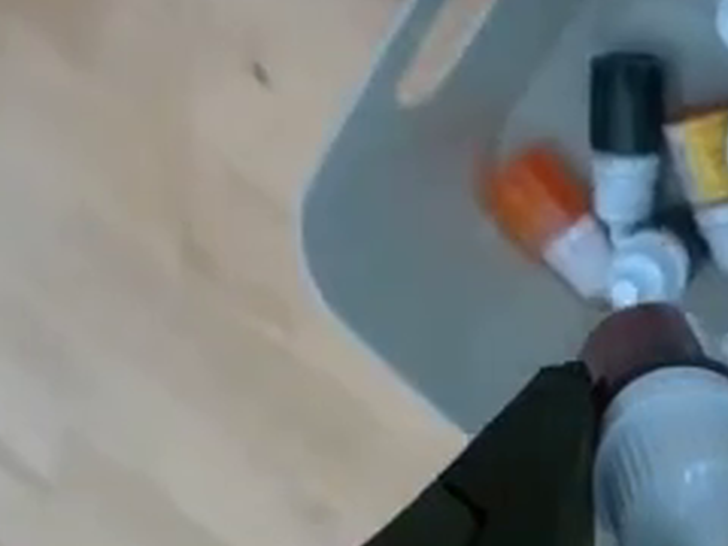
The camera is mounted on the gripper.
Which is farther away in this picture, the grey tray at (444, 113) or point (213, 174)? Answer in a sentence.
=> That would be point (213, 174).
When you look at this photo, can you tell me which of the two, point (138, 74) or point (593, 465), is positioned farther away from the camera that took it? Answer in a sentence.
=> Point (138, 74) is further away.
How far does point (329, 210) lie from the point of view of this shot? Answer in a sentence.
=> Its depth is about 22 cm.
